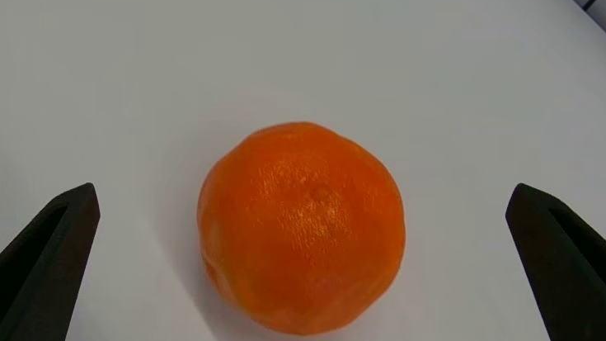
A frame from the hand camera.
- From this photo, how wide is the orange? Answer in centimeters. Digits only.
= 7.8
